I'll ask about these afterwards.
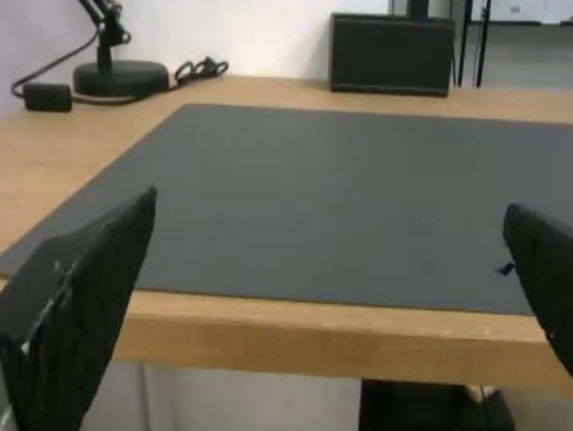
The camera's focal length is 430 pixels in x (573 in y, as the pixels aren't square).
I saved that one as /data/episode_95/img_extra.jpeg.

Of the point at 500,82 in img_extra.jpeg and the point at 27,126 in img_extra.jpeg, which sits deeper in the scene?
point at 500,82 in img_extra.jpeg

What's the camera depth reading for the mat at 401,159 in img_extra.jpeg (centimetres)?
43.5

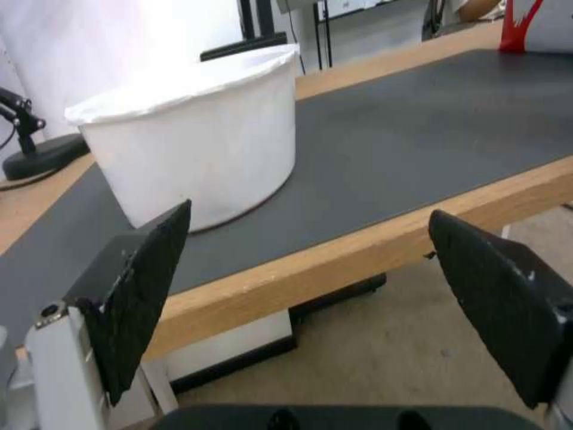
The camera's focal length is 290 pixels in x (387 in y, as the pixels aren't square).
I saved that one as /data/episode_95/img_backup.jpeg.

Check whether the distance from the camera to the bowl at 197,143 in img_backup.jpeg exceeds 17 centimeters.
yes

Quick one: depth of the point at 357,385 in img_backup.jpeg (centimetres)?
100.7

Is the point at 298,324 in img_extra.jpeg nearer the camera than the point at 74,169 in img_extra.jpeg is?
yes

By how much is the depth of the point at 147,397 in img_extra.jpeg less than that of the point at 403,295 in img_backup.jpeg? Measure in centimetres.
19.4

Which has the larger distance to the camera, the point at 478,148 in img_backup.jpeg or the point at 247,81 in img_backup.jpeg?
point at 478,148 in img_backup.jpeg

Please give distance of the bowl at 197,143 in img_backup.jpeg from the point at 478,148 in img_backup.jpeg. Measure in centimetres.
27.4

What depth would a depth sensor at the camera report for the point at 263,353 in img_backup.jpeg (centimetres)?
113.4

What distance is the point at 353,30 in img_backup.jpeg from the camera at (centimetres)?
288.3

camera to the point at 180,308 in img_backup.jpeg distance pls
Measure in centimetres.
21.9

